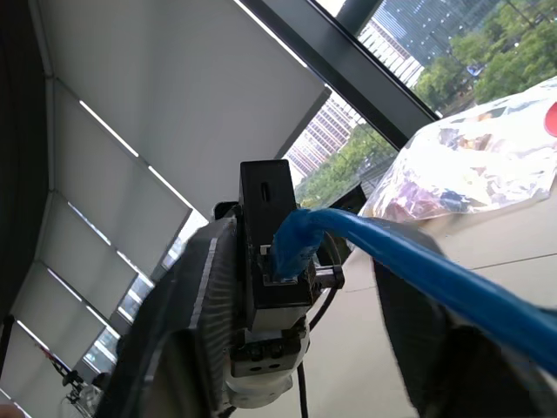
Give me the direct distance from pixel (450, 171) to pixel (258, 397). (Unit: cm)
42.2 cm
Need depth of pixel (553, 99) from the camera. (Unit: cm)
42.0 cm
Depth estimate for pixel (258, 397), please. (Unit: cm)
20.6 cm
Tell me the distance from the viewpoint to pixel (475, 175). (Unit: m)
0.452 m
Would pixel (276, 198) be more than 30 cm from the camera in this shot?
No
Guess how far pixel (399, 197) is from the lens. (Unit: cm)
55.4 cm
